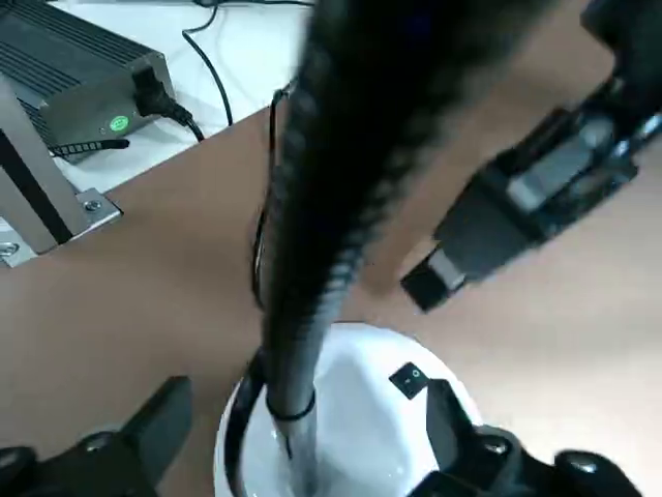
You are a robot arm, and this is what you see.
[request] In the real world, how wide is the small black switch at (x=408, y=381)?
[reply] 17 millimeters
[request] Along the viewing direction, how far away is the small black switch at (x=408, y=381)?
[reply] 221 millimeters
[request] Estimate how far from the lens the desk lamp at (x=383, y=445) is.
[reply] 202 millimeters
